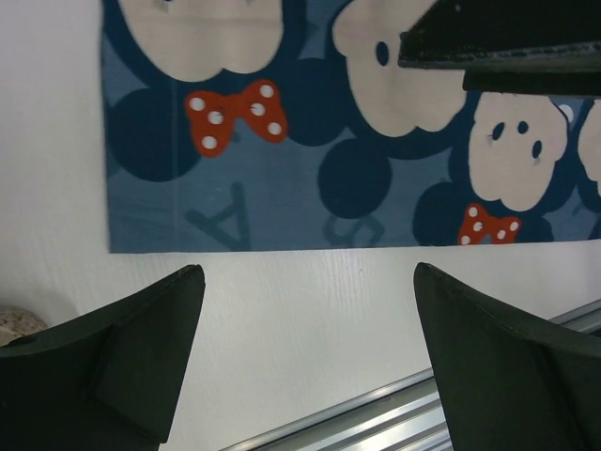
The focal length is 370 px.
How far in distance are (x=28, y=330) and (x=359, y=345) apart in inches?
10.63

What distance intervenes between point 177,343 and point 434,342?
3.41 inches

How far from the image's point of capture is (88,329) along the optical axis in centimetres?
8.2

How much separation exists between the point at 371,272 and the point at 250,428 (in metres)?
0.181

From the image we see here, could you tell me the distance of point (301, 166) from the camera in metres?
0.314

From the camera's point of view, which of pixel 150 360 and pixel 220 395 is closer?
pixel 150 360

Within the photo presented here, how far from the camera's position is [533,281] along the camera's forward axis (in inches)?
16.43

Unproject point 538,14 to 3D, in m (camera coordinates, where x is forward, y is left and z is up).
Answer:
(0.113, -0.073, 0.066)

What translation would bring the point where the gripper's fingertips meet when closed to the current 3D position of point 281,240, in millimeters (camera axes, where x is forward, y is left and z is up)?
(168, 22, 7)

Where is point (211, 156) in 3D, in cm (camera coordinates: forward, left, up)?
(29.1, 7.4, 5.5)

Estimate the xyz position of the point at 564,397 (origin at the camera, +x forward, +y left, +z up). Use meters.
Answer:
(0.061, -0.044, -0.029)

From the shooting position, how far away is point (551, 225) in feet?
1.353

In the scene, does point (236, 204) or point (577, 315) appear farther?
point (577, 315)

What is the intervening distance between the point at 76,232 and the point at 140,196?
5.2 cm

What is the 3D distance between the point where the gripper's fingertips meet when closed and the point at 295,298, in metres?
0.185

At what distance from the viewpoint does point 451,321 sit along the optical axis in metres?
0.110

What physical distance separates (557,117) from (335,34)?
0.268 m

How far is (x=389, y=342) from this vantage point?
0.366 meters

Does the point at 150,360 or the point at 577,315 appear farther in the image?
the point at 577,315

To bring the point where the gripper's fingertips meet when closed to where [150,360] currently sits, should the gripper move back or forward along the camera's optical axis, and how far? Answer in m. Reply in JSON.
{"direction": "back", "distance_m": 0.048}

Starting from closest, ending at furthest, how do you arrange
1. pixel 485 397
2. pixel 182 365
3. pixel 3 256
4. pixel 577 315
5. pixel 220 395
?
pixel 485 397
pixel 182 365
pixel 3 256
pixel 220 395
pixel 577 315

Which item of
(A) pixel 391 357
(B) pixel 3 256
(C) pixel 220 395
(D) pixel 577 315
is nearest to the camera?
(B) pixel 3 256

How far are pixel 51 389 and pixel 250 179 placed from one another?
249 millimetres

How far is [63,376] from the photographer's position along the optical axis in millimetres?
66

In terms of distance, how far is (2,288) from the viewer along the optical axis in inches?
10.16

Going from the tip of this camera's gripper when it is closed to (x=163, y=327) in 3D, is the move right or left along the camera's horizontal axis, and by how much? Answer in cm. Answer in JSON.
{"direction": "left", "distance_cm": 4.3}

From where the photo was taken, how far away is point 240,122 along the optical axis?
29.4cm
